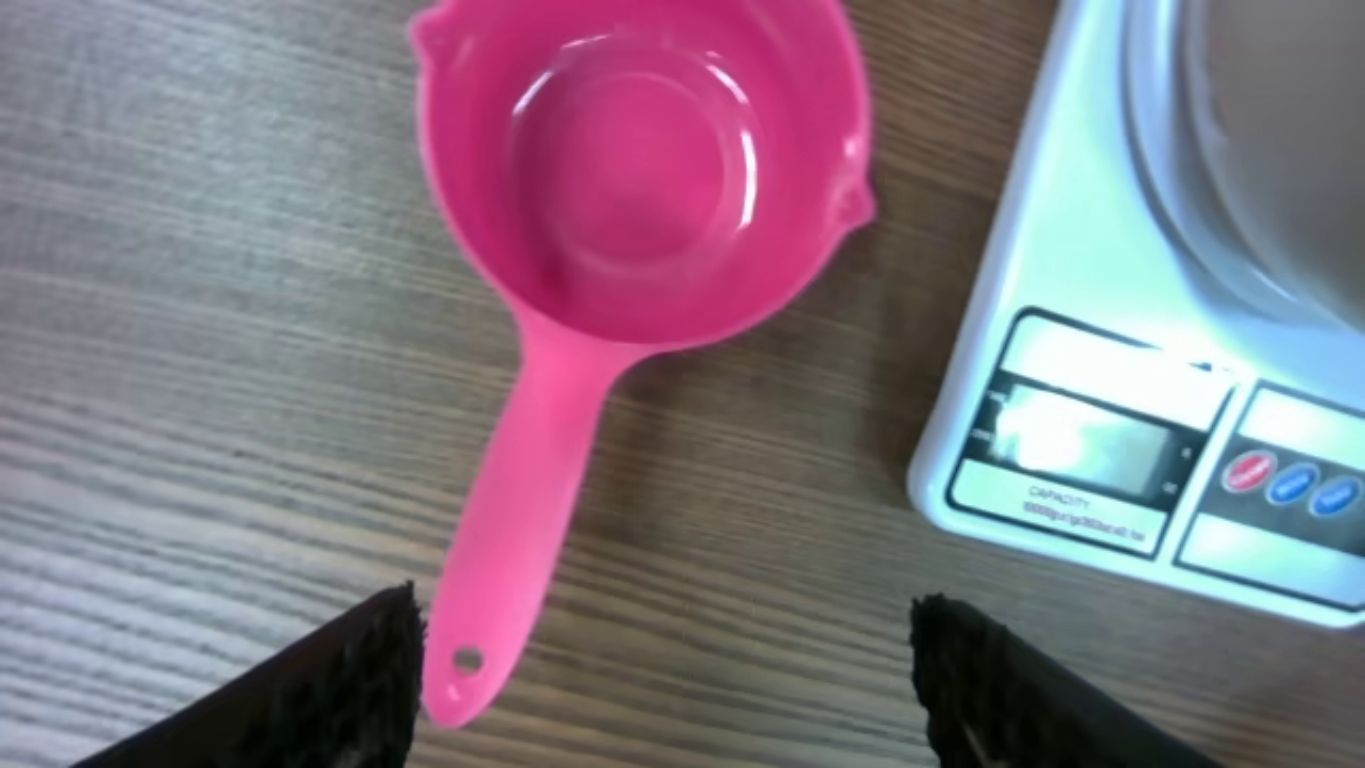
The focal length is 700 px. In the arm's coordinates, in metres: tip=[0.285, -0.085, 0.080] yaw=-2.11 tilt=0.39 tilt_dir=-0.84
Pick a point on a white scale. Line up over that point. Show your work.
White scale: at (1139, 451)
Spot straight below the gripper: (639, 483)
Error right in the picture ≈ 0.132 m
Error up in the picture ≈ 0.010 m
Picture right, in the arm's axes = (cos(yaw), sin(yaw)) = (cos(-2.11), sin(-2.11)) = (-0.513, -0.858)
Picture up, in the arm's axes = (-sin(yaw), cos(yaw)) = (0.858, -0.513)
Move = error right × picture right + error up × picture up = 0.132 × (-0.513, -0.858) + 0.010 × (0.858, -0.513) = (-0.059, -0.118) m
Target = tip + move = (0.285, -0.085) + (-0.059, -0.118) = (0.226, -0.203) m
Length of the move = √((-0.059)² + (-0.118)²) = 0.132 m
Lined up to begin with (within 0.02 m)? 0.132 ≥ 0.02, so no
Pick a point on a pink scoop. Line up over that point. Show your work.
Pink scoop: at (647, 126)
Spot straight below the gripper: (639, 483)
Error right in the picture ≈ 0.001 m
Error up in the picture ≈ 0.092 m
Picture right, in the arm's axes = (cos(yaw), sin(yaw)) = (cos(-2.11), sin(-2.11)) = (-0.513, -0.858)
Picture up, in the arm's axes = (-sin(yaw), cos(yaw)) = (0.858, -0.513)
Move = error right × picture right + error up × picture up = 0.001 × (-0.513, -0.858) + 0.092 × (0.858, -0.513) = (0.078, -0.048) m
Target = tip + move = (0.285, -0.085) + (0.078, -0.048) = (0.363, -0.133) m
Length of the move = √(0.078² + (-0.048)²) = 0.092 m
Lined up to begin with (within 0.02 m)? 0.092 ≥ 0.02, so no
